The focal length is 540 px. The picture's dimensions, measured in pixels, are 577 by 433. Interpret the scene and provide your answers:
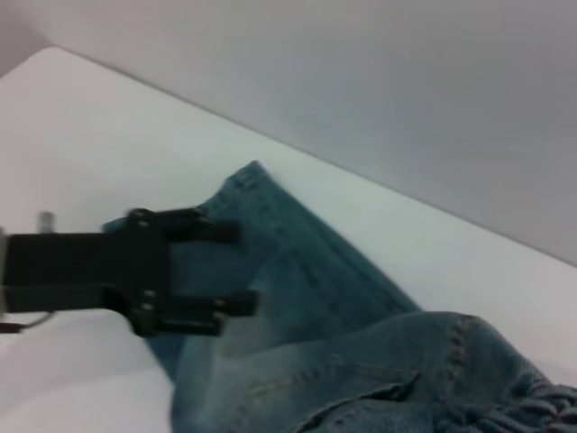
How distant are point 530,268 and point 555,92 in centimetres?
17.0

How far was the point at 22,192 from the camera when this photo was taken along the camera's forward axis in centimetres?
62.3

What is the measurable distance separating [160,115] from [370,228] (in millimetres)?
314

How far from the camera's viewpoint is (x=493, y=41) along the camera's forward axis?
0.979 feet

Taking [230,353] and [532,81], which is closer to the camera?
[532,81]

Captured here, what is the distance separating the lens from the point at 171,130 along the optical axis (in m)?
0.63

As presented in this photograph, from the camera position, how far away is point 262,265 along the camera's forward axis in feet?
1.58

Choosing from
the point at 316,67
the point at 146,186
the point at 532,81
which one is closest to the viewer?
the point at 532,81

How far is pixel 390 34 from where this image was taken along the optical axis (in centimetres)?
34.3

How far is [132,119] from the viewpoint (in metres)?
0.66

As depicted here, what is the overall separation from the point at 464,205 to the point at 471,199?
0.01m

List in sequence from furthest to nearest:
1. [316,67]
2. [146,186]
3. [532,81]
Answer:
[146,186]
[316,67]
[532,81]

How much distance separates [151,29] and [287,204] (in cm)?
22.5

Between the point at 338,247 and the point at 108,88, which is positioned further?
the point at 108,88

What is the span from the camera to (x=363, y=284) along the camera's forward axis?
446mm

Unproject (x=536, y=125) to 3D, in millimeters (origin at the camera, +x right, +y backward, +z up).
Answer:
(144, -328, 55)

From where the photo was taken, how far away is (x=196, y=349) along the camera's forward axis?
44.2 cm

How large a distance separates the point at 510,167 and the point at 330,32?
15.3cm

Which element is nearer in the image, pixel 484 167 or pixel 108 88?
pixel 484 167

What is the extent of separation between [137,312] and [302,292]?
0.500 ft

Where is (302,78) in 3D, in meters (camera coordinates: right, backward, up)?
(0.006, -0.446, 0.114)

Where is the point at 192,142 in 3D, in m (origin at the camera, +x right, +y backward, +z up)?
(-0.114, -0.610, 0.085)

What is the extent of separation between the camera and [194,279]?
491 millimetres
